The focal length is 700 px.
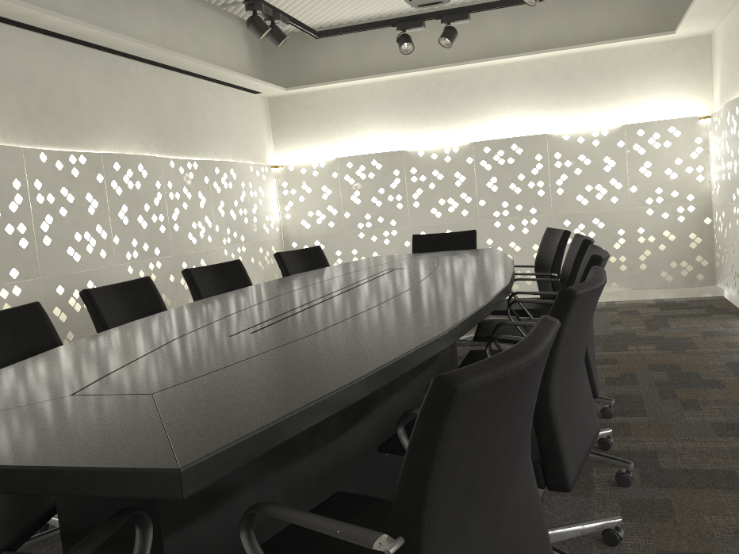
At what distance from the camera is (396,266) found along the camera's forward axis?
136 inches

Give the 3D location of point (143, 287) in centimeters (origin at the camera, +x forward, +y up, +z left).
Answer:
(294, -4, 94)

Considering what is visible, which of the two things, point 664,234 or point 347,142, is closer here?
point 664,234

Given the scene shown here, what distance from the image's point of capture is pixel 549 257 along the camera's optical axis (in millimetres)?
3689

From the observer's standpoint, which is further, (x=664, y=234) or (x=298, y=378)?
(x=664, y=234)

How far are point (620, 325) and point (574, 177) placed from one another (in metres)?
1.40

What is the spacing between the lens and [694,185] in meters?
5.35

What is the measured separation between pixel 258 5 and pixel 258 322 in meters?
2.21

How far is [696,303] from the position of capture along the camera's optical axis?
5305mm

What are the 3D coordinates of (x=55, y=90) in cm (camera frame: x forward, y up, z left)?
(383, 101, 169)

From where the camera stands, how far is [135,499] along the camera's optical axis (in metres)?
1.28

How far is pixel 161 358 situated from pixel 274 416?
0.66m

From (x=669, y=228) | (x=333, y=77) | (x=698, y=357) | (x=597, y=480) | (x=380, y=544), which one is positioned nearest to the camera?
(x=380, y=544)

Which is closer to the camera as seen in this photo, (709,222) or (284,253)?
(284,253)

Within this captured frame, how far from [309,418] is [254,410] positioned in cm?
9

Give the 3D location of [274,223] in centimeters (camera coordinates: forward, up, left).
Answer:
(622, 48, 84)

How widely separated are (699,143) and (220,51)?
379 cm

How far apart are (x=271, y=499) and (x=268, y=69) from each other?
5.44 metres

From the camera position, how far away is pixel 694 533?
6.21 ft

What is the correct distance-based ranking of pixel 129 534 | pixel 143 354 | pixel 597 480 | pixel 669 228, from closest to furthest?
pixel 129 534 < pixel 143 354 < pixel 597 480 < pixel 669 228

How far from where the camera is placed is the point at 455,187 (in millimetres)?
5874

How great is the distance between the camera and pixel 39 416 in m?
1.22

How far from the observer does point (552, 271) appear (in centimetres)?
349
